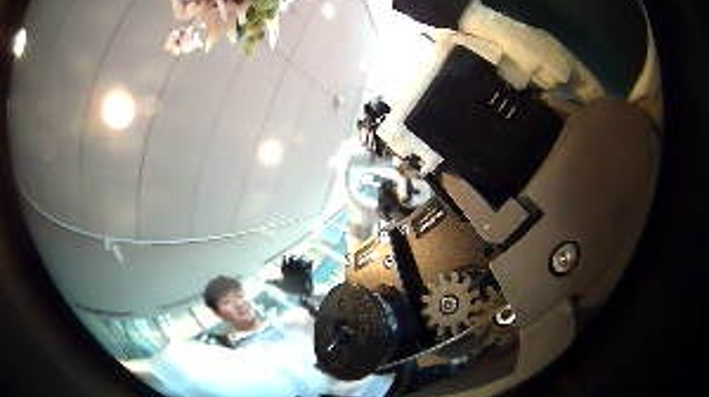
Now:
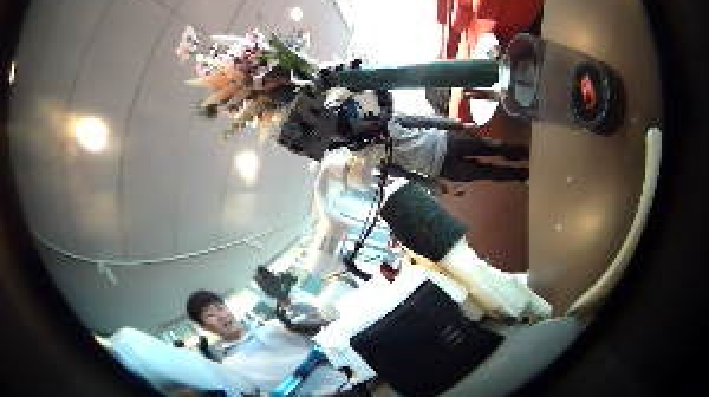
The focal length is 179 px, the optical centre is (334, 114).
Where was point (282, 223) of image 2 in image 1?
[297, 214]
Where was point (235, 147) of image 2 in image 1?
[260, 135]
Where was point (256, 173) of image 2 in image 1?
[279, 161]
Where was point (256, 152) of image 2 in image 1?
[281, 141]
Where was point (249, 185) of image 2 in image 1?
[271, 172]
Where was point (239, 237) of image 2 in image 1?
[256, 224]
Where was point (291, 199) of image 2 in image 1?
[309, 191]
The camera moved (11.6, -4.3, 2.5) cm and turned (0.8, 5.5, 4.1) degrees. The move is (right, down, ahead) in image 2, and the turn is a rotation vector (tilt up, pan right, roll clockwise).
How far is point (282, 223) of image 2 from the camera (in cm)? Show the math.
Match in image 1: (297, 214)
Lens distortion: too large to triangulate
Estimated depth ≈ 271.1 cm
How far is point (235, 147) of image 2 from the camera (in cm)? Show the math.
Match in image 1: (260, 135)
Lens distortion: too large to triangulate
Estimated depth ≈ 182.2 cm
